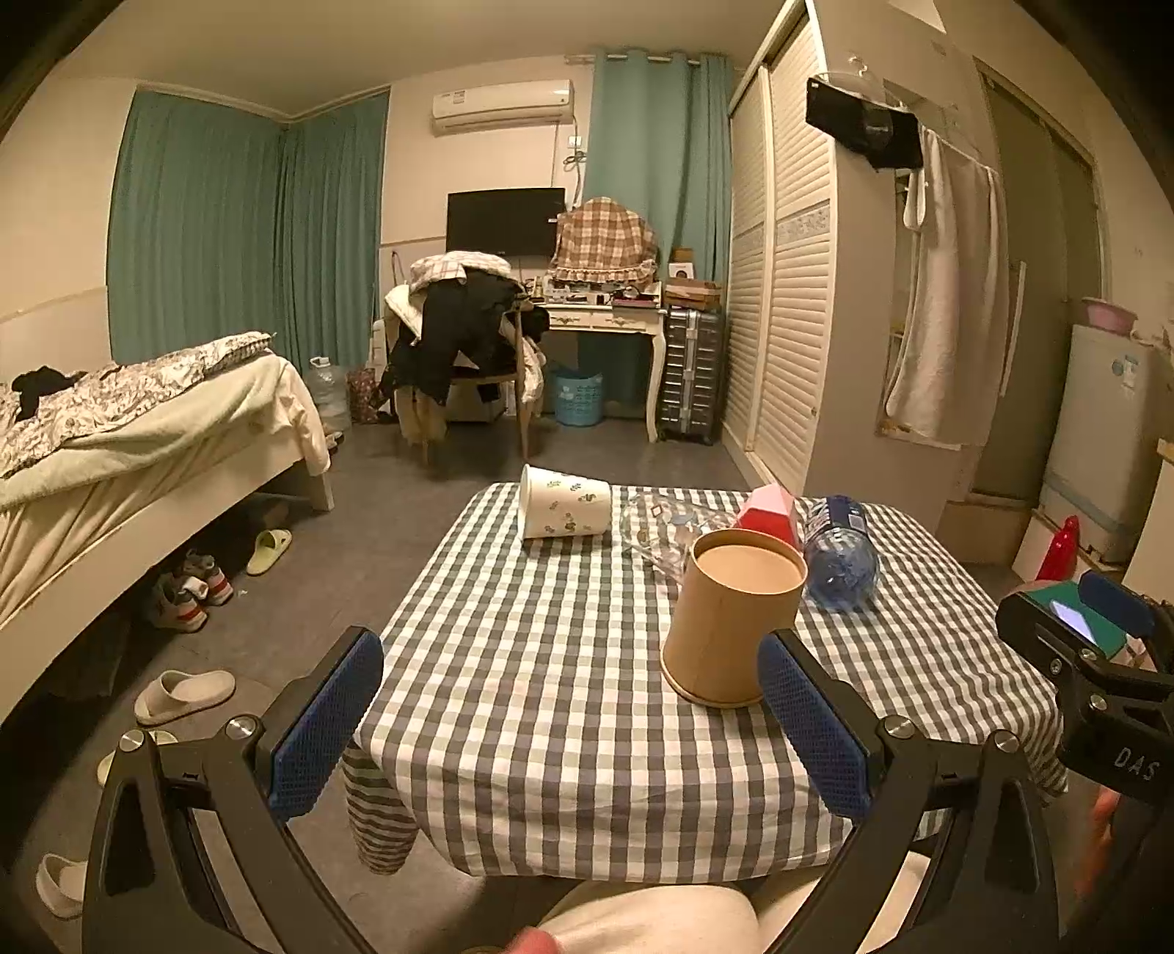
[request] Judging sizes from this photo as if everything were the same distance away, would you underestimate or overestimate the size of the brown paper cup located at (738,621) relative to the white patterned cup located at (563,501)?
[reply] overestimate
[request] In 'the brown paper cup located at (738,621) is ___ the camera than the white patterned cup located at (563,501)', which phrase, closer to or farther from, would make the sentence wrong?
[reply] farther from
